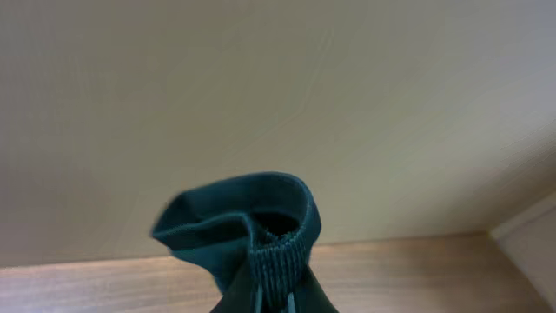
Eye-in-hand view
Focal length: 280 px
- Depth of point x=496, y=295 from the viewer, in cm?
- 70.3 centimeters.
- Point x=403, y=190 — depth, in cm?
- 59.7 centimeters.
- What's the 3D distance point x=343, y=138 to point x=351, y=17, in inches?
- 7.4 inches.
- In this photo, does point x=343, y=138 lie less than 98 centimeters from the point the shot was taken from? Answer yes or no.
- Yes.
